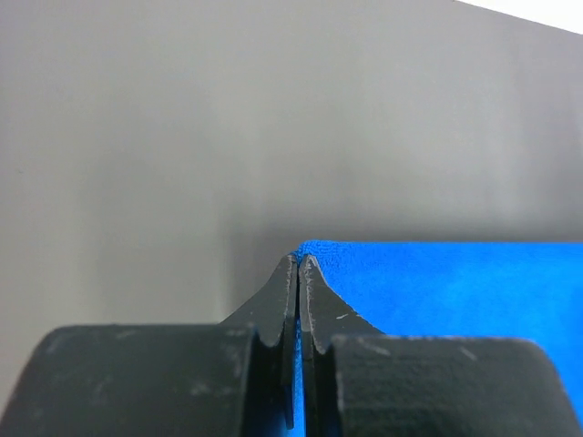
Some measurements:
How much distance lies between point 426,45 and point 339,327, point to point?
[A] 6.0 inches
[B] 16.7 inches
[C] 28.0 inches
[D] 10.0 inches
[D]
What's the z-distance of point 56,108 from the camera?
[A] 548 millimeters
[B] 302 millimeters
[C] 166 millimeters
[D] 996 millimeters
[C]
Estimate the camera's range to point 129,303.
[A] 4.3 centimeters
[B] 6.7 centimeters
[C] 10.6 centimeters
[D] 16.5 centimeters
[D]
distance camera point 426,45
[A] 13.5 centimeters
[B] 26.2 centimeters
[B]
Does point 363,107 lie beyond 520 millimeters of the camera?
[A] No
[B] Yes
[A]
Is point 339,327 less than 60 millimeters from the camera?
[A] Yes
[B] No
[B]
